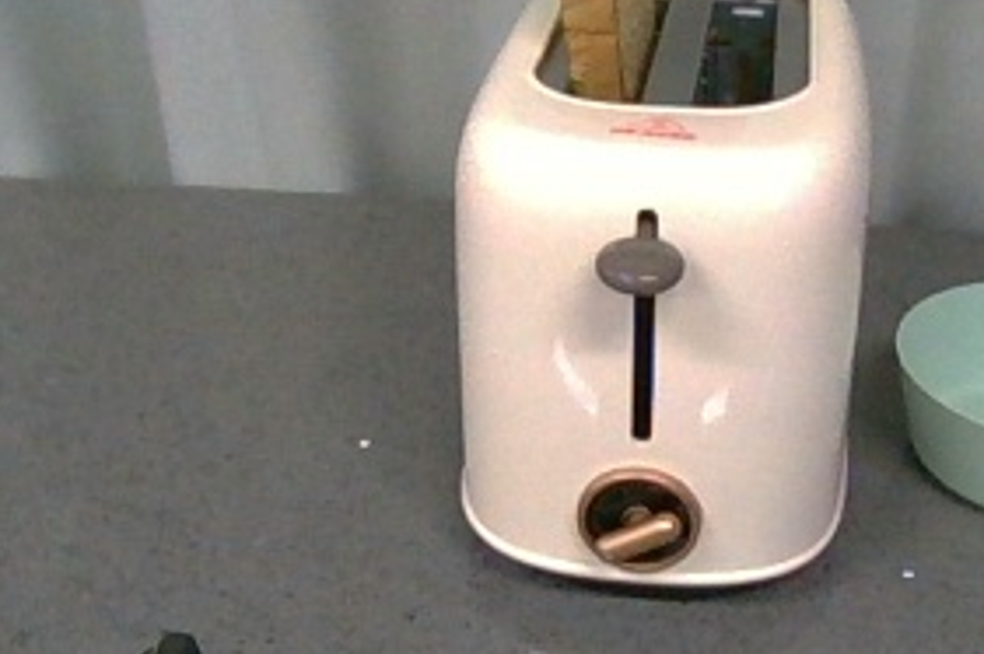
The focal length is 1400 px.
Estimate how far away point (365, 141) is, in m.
0.754
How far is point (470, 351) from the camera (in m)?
0.443
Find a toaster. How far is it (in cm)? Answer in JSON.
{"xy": [660, 250], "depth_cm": 38.5}
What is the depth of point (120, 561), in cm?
49.2
